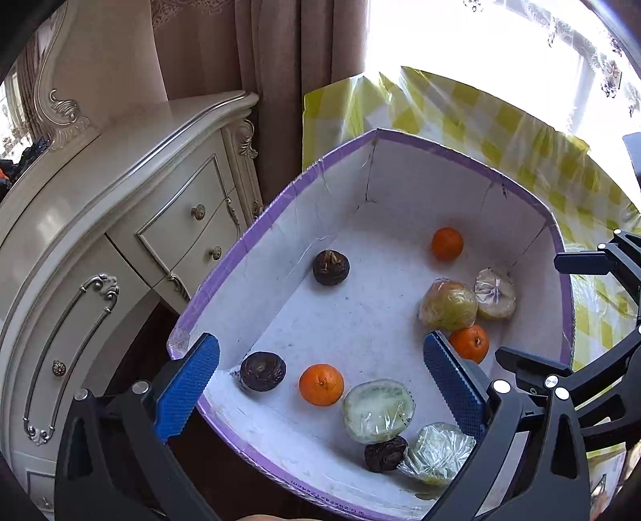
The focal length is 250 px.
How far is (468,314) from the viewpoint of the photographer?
20.1 cm

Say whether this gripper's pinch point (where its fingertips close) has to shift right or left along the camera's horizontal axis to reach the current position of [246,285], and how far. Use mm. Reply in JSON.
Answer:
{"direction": "left", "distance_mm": 57}

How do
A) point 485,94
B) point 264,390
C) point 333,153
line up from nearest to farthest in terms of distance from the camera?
point 264,390, point 333,153, point 485,94

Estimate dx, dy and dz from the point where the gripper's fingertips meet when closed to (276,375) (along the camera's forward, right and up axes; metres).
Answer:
(0.063, -0.039, -0.058)

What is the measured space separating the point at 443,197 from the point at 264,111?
14.83 inches

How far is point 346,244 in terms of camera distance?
0.985 feet

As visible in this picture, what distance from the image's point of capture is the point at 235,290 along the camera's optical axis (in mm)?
170

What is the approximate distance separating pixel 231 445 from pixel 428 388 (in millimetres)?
190

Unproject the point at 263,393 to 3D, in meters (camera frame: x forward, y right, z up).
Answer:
(0.203, -0.055, -0.118)

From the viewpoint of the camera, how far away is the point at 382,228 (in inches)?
12.44

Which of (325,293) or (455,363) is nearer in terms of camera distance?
(455,363)

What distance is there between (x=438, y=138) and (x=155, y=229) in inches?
20.37

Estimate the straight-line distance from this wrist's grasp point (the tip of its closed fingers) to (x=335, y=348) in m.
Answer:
0.111

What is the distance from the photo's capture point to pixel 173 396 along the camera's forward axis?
6.5cm

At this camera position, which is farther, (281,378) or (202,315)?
(281,378)

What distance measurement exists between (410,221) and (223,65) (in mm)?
541

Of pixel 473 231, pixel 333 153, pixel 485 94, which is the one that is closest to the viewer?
pixel 333 153

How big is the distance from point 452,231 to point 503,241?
3.13 inches

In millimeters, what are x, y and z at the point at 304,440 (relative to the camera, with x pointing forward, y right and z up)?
(169, -15, -145)

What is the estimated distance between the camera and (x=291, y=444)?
0.451ft

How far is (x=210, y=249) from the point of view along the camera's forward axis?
45.6 cm

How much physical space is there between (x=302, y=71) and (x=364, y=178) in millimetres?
282

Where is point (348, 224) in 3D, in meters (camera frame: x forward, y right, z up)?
(0.319, 0.035, 0.055)

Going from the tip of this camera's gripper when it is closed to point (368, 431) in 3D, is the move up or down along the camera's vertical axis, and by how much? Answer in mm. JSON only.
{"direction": "down", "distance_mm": 85}

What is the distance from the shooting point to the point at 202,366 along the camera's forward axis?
88 millimetres

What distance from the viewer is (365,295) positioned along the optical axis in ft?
0.860

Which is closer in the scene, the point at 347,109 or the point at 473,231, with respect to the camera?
the point at 347,109
